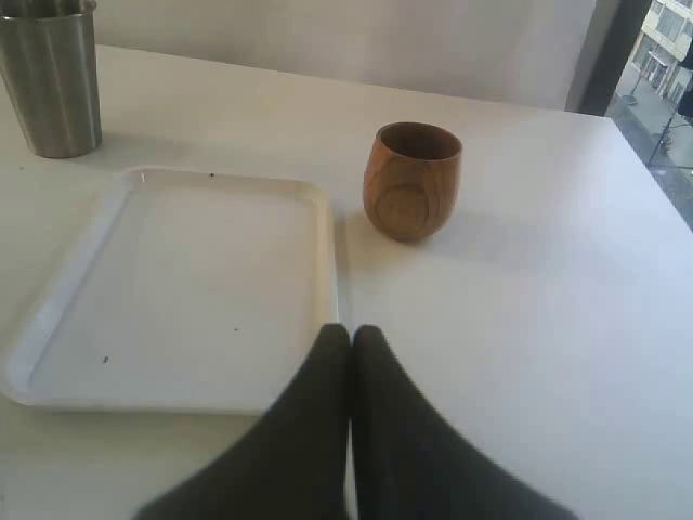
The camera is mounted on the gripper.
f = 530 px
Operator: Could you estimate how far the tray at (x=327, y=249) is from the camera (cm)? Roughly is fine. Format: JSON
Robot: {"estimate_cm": 40}
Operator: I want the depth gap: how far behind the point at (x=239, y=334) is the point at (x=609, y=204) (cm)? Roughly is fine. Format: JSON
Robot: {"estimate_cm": 19}
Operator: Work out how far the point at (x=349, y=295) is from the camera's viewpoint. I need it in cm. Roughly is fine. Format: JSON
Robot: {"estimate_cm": 38}
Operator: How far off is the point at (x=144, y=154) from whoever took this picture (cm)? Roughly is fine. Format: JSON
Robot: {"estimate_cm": 51}
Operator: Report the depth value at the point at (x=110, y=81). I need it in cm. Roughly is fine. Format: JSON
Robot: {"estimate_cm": 64}
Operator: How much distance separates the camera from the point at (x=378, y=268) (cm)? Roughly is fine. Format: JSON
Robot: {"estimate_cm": 40}
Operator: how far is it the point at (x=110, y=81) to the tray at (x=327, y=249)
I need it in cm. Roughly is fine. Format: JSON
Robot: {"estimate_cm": 41}
